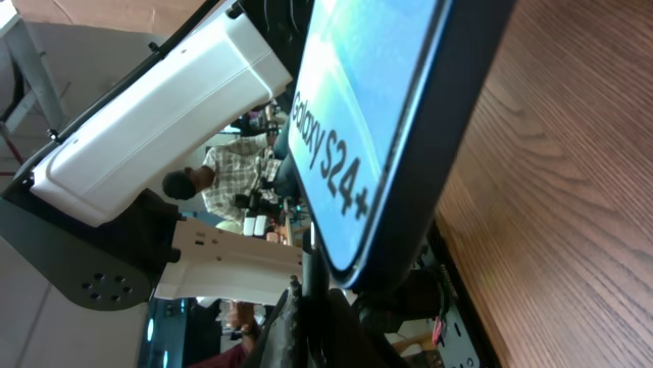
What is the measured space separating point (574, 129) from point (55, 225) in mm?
414

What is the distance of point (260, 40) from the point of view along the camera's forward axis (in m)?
0.186

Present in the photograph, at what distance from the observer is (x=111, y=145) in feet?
0.670

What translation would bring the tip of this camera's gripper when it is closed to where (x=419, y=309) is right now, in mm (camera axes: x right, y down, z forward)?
(112, 112, 288)

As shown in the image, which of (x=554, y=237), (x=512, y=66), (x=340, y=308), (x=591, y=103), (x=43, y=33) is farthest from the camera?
(x=43, y=33)

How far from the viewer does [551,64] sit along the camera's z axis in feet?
1.035

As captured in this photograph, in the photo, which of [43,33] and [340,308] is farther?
[43,33]

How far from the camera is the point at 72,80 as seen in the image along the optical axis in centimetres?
356.2

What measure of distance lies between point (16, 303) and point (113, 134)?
4326 millimetres

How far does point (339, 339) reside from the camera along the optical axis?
64mm

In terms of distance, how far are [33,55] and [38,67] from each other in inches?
4.61

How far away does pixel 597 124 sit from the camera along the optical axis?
27.5 centimetres

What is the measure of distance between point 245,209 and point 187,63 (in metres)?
1.647

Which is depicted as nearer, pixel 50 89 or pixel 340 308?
pixel 340 308

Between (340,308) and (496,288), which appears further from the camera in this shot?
(496,288)

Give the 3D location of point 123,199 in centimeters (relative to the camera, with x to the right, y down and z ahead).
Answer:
(-13.7, 1.2, 22.6)

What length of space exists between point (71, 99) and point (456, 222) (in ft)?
14.693

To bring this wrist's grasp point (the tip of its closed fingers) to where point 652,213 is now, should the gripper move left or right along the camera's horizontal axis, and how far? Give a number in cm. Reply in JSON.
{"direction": "right", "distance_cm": 23.8}

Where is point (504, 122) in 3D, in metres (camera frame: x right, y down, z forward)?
(0.203, -0.067, 0.369)

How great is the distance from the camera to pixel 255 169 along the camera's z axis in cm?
201.7

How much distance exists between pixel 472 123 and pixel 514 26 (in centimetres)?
11.5

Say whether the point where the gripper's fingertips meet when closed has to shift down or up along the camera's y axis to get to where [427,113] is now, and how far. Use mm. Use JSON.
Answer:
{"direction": "up", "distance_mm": 42}

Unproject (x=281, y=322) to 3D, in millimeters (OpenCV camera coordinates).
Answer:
(-9, 30, 70)

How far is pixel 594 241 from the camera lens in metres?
0.275

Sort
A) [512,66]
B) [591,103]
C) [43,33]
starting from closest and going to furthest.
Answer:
[591,103] → [512,66] → [43,33]

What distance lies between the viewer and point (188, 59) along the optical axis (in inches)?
7.42

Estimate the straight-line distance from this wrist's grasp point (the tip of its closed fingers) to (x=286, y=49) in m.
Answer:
0.150
